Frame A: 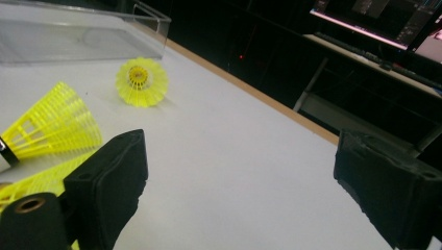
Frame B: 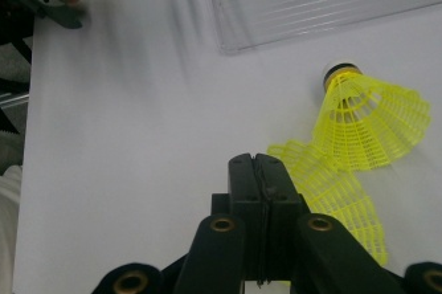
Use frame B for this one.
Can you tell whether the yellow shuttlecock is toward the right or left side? right
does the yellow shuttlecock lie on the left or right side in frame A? left
